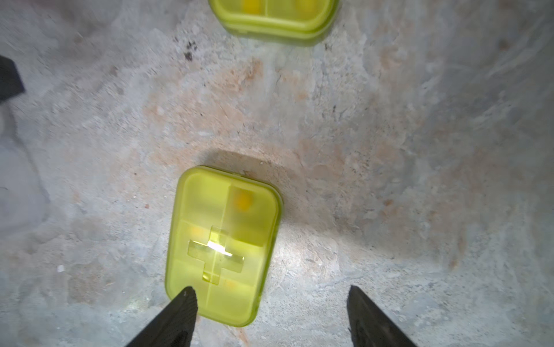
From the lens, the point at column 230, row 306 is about 13.8 centimetres away.
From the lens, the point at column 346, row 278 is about 14.0 centimetres away.
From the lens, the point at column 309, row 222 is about 13.8 centimetres away.
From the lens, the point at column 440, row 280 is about 12.9 centimetres away.
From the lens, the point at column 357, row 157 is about 12.6 centimetres away.
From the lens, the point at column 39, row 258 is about 19.0 centimetres away.
